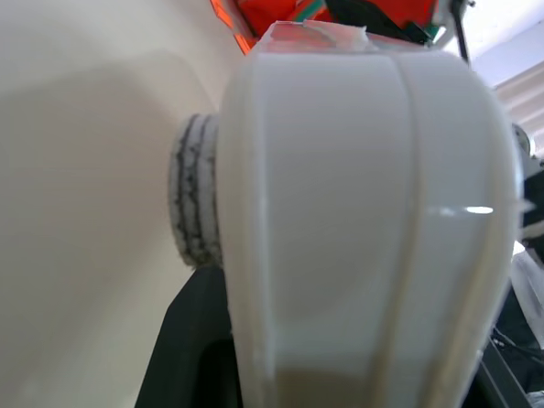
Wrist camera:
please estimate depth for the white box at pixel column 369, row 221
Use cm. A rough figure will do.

About 5 cm

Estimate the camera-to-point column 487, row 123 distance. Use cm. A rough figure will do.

About 5 cm

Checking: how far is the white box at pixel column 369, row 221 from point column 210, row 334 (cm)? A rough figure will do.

About 3 cm

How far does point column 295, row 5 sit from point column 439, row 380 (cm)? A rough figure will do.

About 38 cm

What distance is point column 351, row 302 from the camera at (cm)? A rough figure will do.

About 6 cm

